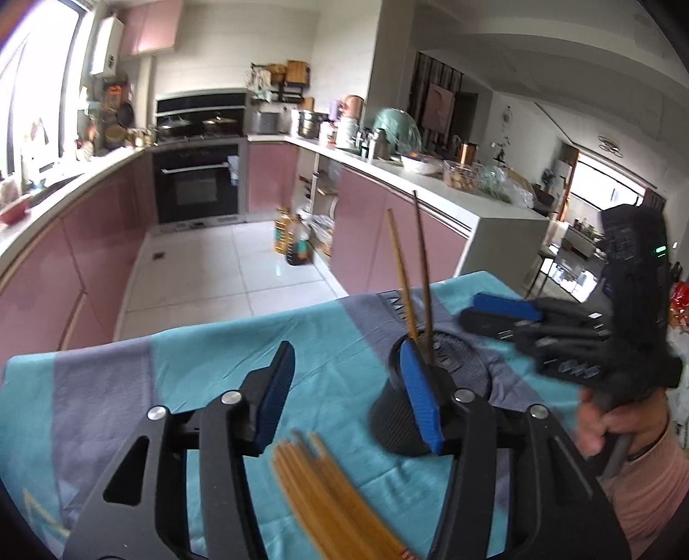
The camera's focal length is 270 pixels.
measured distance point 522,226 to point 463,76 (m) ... 3.64
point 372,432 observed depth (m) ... 0.22
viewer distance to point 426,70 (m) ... 2.55
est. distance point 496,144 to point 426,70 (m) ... 1.87
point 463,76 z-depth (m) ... 2.78
